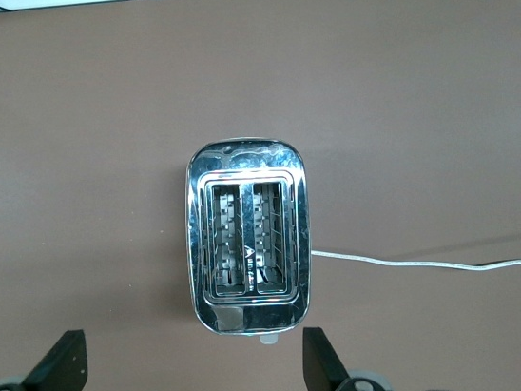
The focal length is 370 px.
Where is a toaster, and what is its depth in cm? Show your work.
Position in the image: (248, 236)
Opposite edges: (242, 139), (253, 334)
Size in pixels = √((253 − 242)² + (334 − 139)²) = 195 px
Physical size ≈ 24.4 cm
Distance from the camera = focal length × physical size / size in pixels = 370 × 24.4 / 195 = 46.3 cm
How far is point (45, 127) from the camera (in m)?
0.636
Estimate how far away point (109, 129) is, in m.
0.635
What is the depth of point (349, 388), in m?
0.104
